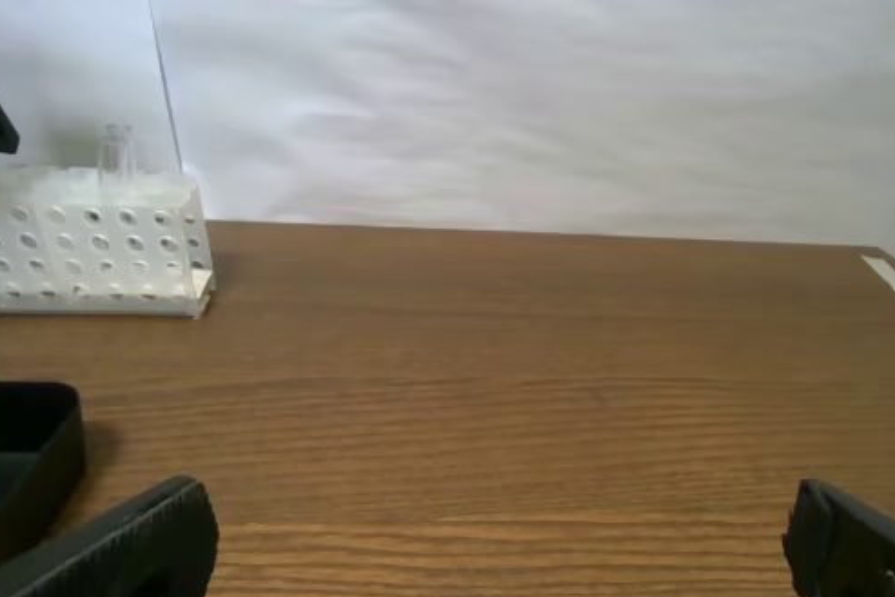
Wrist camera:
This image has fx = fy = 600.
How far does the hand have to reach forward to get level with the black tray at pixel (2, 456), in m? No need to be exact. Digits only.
0.17
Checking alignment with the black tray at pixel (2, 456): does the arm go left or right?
left
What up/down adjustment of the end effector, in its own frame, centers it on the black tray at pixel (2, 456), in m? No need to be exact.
down 0.13
